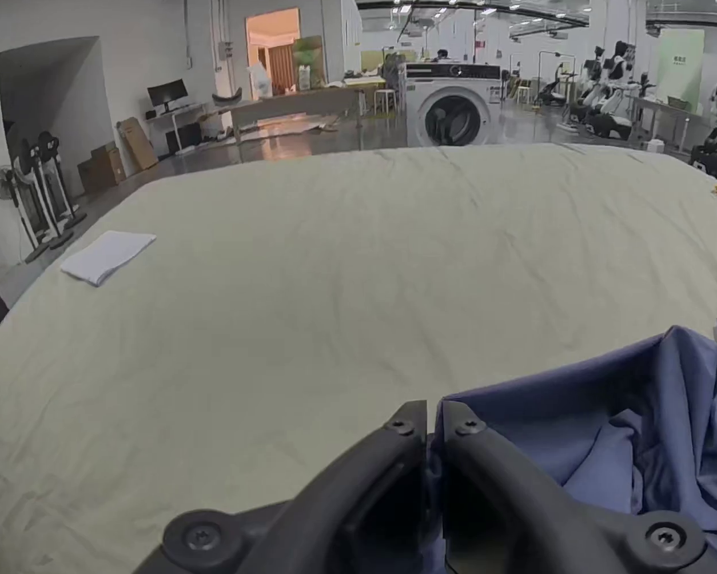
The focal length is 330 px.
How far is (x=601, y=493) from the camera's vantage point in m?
0.112

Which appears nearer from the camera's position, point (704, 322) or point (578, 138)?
point (704, 322)

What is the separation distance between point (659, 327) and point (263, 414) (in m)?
0.392

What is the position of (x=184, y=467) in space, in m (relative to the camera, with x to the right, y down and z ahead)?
(-0.142, 0.138, 0.210)

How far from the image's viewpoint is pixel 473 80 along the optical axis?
1.548 meters

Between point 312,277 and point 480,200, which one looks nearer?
point 312,277

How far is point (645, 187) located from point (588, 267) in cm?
46.2

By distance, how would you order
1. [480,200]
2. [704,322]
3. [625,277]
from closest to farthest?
[704,322] < [625,277] < [480,200]

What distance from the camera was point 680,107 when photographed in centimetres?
253.2

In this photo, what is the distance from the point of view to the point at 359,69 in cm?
592.8

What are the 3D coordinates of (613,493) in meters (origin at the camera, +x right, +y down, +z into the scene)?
(0.124, 0.114, 0.109)

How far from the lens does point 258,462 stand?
21.3 centimetres

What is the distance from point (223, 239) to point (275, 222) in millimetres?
91

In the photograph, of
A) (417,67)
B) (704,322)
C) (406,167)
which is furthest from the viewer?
(417,67)

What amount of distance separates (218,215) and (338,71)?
6336 millimetres

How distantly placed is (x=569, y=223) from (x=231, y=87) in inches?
277.00

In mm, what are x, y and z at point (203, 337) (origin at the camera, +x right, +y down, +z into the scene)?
(-167, 54, 325)

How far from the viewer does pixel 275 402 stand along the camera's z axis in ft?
0.838

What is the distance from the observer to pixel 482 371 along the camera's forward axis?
0.251m

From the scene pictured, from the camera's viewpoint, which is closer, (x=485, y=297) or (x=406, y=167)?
(x=485, y=297)

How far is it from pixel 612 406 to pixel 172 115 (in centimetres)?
612.2

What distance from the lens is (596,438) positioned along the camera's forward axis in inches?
5.52

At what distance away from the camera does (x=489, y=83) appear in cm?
154.4
